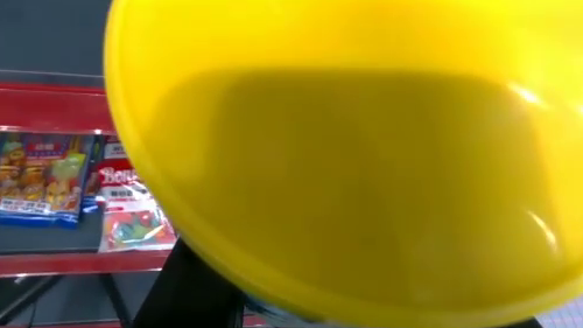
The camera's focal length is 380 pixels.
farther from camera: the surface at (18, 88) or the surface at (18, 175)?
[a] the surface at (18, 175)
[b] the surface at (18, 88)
a
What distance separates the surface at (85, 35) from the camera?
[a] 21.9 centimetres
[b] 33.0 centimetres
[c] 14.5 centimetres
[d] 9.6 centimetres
b
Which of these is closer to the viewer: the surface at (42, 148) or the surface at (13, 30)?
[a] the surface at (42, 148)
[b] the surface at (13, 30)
b
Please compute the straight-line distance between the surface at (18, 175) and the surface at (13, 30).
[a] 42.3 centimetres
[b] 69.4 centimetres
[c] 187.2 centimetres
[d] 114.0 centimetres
a
